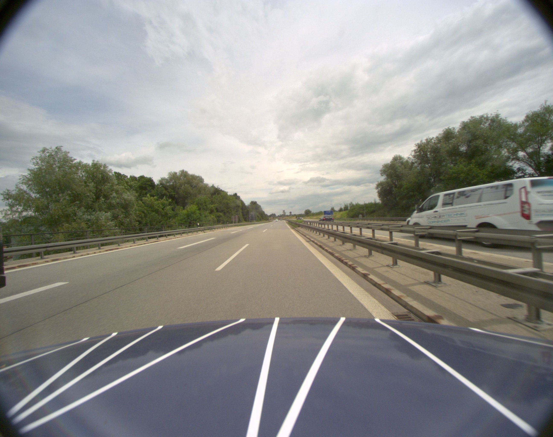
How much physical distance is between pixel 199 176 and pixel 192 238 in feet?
173

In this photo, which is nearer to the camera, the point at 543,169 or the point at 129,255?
the point at 129,255

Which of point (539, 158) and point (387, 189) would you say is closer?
point (539, 158)

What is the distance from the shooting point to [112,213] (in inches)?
1162

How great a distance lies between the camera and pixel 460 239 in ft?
15.2

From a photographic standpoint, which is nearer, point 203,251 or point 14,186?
point 14,186

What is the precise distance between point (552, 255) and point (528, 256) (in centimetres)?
74

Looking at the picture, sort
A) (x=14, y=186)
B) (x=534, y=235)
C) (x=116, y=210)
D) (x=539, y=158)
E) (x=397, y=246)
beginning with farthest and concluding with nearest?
(x=116, y=210), (x=539, y=158), (x=397, y=246), (x=534, y=235), (x=14, y=186)

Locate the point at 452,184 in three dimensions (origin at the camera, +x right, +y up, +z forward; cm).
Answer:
(2248, 458, 2492)

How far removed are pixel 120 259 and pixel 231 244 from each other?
5837 mm

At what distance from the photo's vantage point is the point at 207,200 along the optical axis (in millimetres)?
44705

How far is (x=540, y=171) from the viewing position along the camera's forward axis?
19.2 meters

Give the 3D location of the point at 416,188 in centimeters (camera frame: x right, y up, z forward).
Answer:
(2141, 491, 2998)

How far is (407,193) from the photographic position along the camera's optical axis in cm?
3035

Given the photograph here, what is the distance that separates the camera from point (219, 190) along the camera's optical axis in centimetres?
5955

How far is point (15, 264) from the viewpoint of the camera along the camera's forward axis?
2093mm

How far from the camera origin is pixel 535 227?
471cm

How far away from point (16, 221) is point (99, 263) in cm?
787

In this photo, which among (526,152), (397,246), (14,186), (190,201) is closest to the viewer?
(14,186)

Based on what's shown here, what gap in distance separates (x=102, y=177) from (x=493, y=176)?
1940 inches

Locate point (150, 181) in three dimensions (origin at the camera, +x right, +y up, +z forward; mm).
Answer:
(-33093, 10215, 50497)

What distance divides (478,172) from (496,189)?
11.4 ft

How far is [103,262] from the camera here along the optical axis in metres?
8.20
